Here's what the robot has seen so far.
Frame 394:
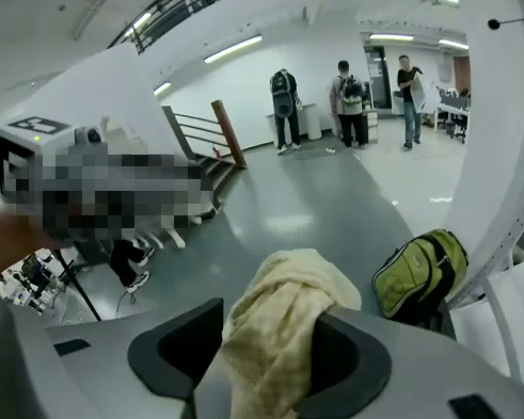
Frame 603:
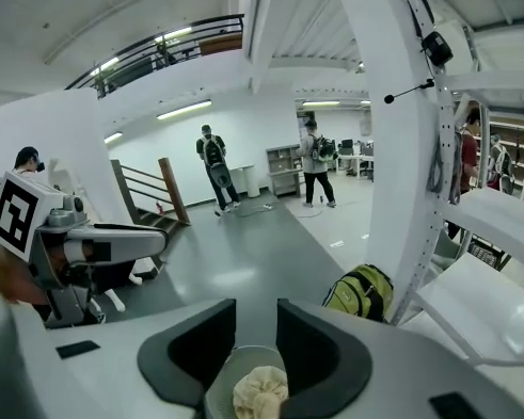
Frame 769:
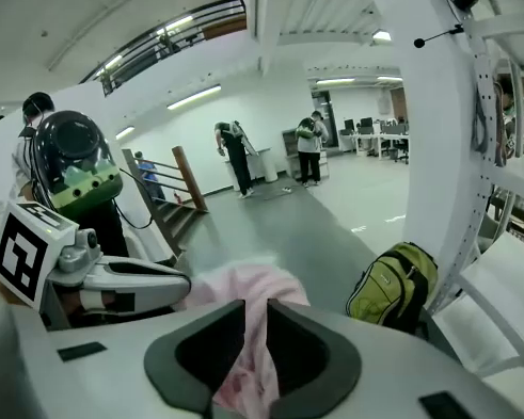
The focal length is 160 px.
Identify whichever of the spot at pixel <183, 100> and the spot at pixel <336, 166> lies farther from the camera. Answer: The spot at pixel <336, 166>
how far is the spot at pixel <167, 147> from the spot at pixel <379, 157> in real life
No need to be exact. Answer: 5.7 meters
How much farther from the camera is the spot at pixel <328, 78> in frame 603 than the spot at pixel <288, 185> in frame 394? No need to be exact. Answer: 1.3 meters
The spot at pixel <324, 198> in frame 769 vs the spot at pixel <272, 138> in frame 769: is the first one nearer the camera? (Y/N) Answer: Y
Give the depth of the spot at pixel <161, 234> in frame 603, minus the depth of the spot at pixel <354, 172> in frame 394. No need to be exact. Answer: -1.6 meters
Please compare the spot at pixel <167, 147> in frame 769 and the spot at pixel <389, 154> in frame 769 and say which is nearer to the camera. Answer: The spot at pixel <167, 147> in frame 769
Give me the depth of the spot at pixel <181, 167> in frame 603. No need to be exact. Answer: 3.5 meters
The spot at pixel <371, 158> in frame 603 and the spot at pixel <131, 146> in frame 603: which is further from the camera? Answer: The spot at pixel <371, 158> in frame 603
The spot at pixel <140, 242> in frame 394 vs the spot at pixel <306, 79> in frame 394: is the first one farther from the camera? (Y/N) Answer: N
